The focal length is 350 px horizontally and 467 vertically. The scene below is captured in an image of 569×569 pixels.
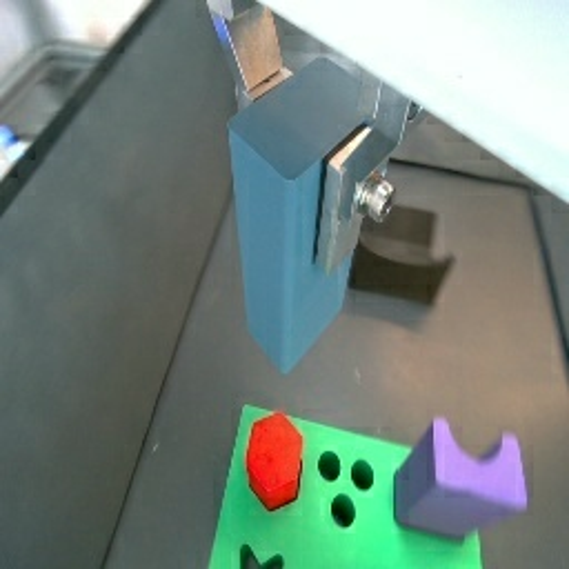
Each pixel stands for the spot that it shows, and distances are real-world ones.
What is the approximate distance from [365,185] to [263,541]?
27.2 centimetres

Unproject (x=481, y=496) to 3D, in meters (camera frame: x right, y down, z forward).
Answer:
(0.136, 0.105, 0.230)

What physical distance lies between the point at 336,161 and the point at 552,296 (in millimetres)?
526

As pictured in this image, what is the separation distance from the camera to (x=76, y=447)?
336 millimetres

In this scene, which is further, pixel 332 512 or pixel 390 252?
pixel 390 252

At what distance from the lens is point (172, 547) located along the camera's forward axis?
0.346 m

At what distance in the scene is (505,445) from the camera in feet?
0.793

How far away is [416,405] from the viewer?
1.356 feet

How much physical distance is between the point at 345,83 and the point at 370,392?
0.339m

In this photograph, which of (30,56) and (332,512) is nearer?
(332,512)

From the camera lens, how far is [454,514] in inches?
10.34

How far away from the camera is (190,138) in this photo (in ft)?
1.729

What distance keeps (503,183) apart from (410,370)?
34.6cm

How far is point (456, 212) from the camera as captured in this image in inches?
22.10

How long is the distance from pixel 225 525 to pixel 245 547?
0.023 meters

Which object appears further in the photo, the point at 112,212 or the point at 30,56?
the point at 30,56

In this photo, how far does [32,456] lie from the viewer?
1.010 feet

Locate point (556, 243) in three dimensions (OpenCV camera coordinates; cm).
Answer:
(41.3, -4.9, 51.0)

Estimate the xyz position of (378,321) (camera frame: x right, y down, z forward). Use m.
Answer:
(0.136, 0.034, 0.468)

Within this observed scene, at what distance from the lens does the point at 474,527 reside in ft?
0.898

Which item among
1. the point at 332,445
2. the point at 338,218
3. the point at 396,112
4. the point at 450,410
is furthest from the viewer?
the point at 450,410

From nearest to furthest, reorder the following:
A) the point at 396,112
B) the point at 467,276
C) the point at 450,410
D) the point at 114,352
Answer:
the point at 396,112 → the point at 114,352 → the point at 450,410 → the point at 467,276

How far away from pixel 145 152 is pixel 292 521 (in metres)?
0.381
